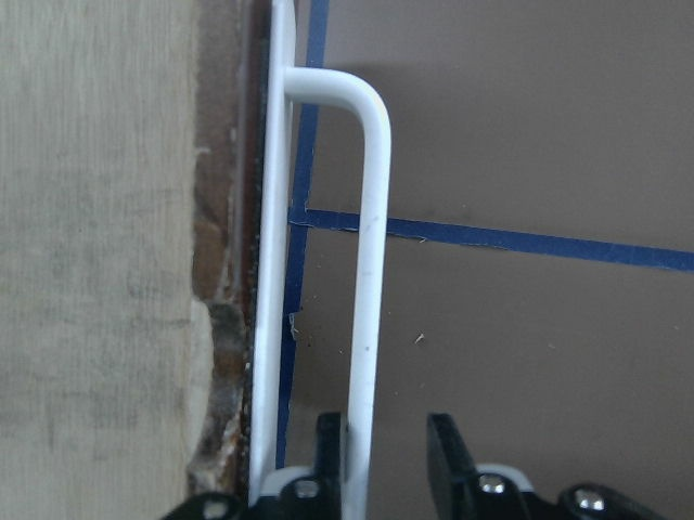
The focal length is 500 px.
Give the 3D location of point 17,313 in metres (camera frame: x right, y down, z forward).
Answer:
(-0.120, 0.019, 0.182)

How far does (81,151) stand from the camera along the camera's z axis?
177 millimetres

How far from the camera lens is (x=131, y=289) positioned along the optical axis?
18.1 cm

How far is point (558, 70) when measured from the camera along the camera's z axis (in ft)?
0.809

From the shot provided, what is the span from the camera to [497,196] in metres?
0.256

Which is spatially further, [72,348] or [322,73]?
[72,348]

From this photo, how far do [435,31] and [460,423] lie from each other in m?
0.203

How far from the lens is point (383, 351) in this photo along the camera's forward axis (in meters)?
0.271

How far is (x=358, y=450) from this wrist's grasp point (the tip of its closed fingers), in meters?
0.017

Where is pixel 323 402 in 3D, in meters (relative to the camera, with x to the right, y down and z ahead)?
(-0.014, 0.078, 0.279)

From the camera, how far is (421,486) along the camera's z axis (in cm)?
27.3

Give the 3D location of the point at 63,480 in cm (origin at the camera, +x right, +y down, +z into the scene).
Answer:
(-10.6, 8.1, 18.5)

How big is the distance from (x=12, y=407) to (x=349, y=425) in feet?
0.426

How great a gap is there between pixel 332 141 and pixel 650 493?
243mm

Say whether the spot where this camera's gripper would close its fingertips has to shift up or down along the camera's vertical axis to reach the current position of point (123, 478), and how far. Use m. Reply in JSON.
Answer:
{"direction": "down", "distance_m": 0.022}

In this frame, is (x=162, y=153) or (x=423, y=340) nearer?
(x=162, y=153)

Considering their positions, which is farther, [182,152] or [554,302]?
[554,302]

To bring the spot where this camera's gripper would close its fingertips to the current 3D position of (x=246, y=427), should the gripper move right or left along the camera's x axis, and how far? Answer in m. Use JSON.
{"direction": "left", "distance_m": 0.039}

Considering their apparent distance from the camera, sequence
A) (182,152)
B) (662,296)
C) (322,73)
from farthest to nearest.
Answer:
(662,296) > (182,152) > (322,73)

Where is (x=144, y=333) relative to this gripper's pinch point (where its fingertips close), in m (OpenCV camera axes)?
(-0.086, -0.032, 0.021)

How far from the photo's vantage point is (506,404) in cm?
26.2

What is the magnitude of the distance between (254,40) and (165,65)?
6.4 cm

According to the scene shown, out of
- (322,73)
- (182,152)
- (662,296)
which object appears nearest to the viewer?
(322,73)

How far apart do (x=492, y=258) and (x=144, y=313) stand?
167mm

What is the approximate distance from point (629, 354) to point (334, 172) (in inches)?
6.92

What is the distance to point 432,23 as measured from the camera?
0.256 m

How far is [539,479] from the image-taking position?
26.1 centimetres
